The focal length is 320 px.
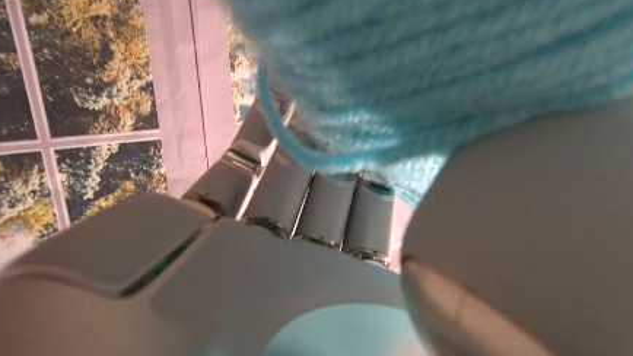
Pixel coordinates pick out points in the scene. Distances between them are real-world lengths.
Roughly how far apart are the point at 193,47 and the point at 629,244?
50.6 centimetres

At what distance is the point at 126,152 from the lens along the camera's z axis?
46.0 cm

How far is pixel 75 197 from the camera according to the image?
0.447 meters

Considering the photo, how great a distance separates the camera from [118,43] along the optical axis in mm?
429

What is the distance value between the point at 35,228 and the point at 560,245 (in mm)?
541

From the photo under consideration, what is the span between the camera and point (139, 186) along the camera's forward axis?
0.476m

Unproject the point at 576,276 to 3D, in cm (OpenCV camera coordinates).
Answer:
(3.6, 1.3, 4.1)

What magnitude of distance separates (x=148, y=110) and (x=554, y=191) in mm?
495

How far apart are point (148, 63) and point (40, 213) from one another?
0.689 ft

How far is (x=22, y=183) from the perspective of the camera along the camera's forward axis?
422 mm

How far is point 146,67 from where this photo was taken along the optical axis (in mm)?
448

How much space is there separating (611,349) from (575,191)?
0.066 ft

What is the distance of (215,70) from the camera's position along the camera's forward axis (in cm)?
48.6

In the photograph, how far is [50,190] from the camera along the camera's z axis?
435 millimetres

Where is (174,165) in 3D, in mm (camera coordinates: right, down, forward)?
(-198, -18, 490)

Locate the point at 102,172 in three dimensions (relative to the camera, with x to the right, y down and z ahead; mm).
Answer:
(-270, -8, 454)

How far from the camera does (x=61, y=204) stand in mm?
444
